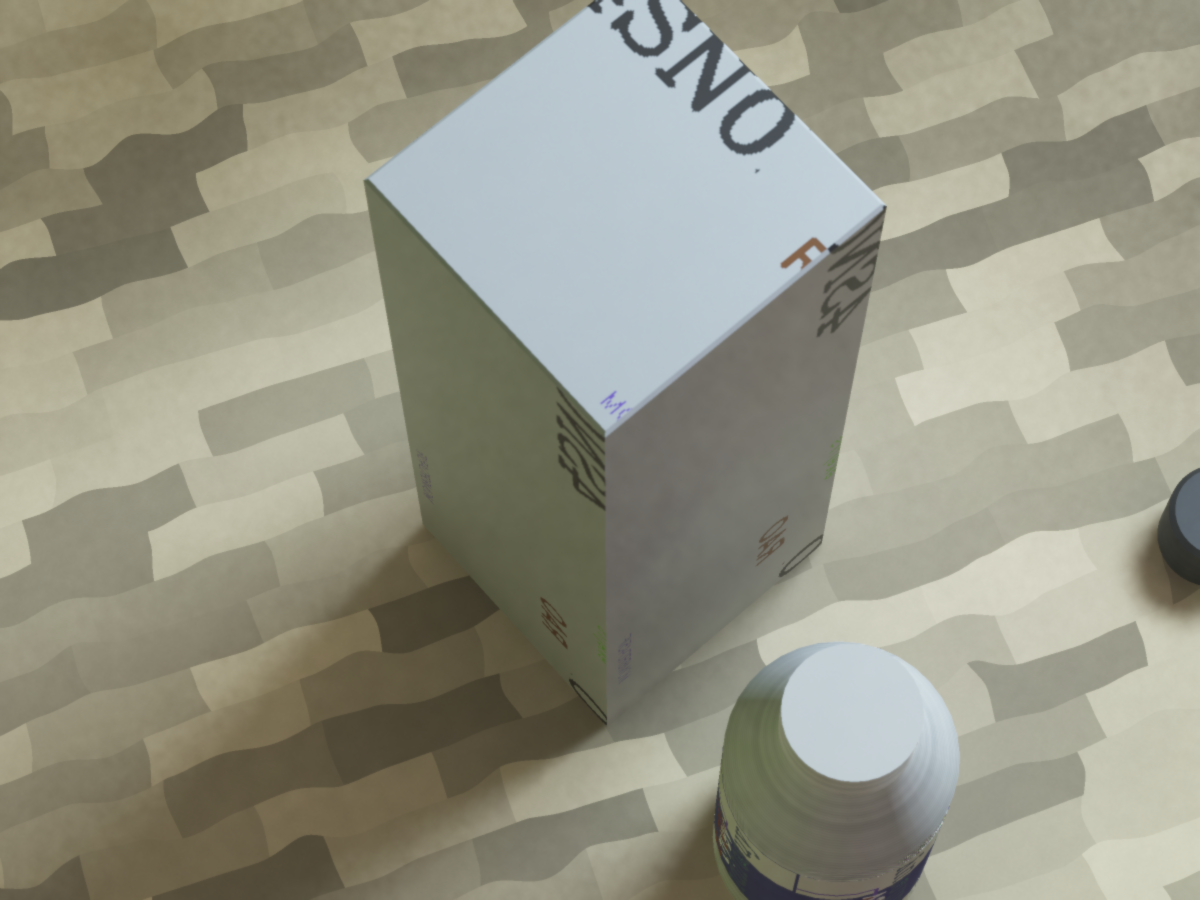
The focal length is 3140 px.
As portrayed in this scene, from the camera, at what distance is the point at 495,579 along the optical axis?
0.76 metres

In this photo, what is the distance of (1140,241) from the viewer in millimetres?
821

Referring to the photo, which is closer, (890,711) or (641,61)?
(641,61)

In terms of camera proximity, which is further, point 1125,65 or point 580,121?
point 1125,65

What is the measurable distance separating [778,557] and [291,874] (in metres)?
0.14

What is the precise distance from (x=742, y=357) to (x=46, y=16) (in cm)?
31.0

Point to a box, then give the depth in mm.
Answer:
(624, 338), 592 mm

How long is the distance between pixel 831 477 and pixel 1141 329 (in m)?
0.12

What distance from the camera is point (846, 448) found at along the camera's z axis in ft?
2.63

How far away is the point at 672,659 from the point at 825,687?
4.38 inches

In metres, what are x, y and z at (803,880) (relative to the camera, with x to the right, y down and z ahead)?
(0.045, 0.096, 0.698)

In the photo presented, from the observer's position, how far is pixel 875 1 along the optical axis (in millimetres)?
846

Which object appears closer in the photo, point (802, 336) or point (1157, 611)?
point (802, 336)

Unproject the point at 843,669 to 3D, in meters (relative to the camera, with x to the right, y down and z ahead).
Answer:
(0.051, 0.046, 0.664)

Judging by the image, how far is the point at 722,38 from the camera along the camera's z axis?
0.84 meters

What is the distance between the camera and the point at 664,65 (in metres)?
0.61

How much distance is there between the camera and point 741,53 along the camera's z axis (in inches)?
33.10

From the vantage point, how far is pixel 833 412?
696 millimetres
